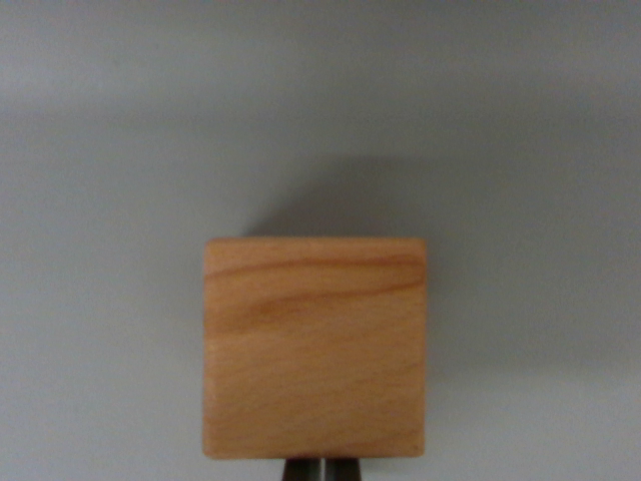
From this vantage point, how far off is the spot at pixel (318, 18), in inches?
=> 6.3 inches.
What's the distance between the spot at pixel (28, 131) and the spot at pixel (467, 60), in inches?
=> 4.5 inches.
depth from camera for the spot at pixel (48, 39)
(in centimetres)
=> 15.7 centimetres.
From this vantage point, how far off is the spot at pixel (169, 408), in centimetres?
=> 16.1 centimetres.
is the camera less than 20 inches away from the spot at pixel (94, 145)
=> Yes.
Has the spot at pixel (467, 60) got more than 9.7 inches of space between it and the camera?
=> No.
